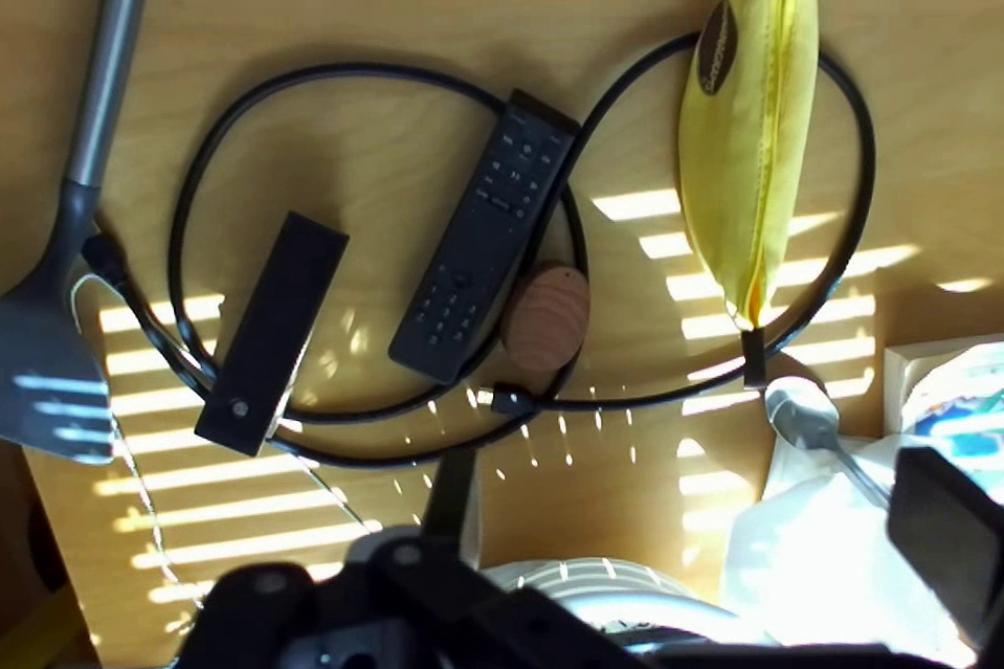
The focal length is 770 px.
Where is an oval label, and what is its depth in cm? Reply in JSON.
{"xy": [717, 47], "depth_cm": 45.1}
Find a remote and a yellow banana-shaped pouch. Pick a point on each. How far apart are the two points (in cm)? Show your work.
Remote: at (488, 235), depth ≈ 47.3 cm
Yellow banana-shaped pouch: at (750, 147), depth ≈ 44.2 cm
Gap in the image plane ≈ 15.9 cm
Depth gap = 47.3 − 44.2 = 3.1 cm
Total distance = √(gap in the image plane² + depth gap²) = √(15.9² + 3.1²) = 16.2 cm
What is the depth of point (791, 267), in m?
0.515
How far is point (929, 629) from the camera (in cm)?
53.6
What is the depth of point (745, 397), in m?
0.534
